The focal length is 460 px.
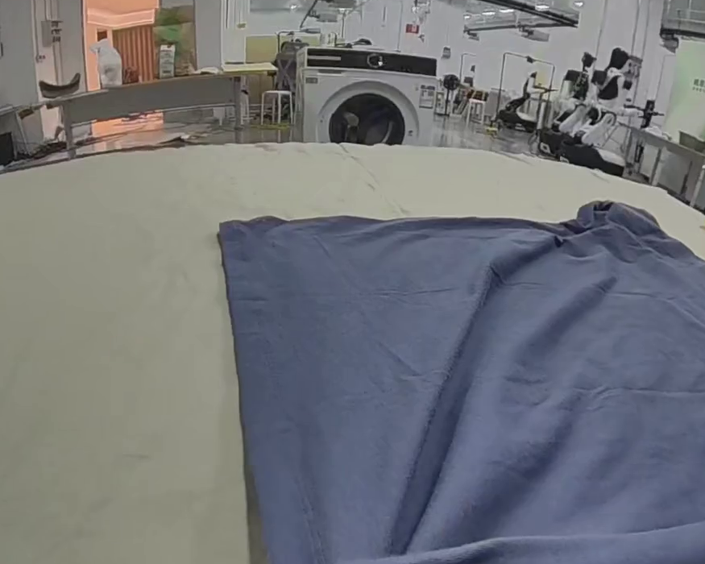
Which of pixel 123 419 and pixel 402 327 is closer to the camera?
pixel 123 419

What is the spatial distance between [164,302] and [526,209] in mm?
515

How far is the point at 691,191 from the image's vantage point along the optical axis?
463.4cm

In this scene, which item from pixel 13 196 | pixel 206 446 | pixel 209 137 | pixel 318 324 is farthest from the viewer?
pixel 209 137

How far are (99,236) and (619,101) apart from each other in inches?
210.98

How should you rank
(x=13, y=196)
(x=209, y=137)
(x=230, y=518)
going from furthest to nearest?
1. (x=209, y=137)
2. (x=13, y=196)
3. (x=230, y=518)

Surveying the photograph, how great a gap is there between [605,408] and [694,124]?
601.2 cm

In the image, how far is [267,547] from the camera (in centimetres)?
15.4

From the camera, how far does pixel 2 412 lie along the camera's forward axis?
0.21 meters

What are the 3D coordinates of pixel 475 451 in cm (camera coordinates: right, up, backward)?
(6.0, -7.9, -20.3)

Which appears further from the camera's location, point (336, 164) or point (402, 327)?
point (336, 164)

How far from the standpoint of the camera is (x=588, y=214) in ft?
1.89

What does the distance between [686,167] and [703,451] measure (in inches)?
250.71

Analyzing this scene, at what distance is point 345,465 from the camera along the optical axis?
19.5cm

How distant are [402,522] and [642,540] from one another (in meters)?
0.10

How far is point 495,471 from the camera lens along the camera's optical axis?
192mm

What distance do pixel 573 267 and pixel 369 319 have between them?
0.26 m

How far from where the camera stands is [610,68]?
4.29 metres

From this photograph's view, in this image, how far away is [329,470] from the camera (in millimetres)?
193

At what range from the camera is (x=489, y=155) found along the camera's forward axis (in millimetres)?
1063

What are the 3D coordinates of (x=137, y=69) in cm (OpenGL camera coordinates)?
(-90.2, 99.0, -177.6)

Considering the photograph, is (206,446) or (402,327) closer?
(206,446)

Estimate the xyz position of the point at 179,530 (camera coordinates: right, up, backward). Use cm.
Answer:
(-7.4, -10.0, -16.0)
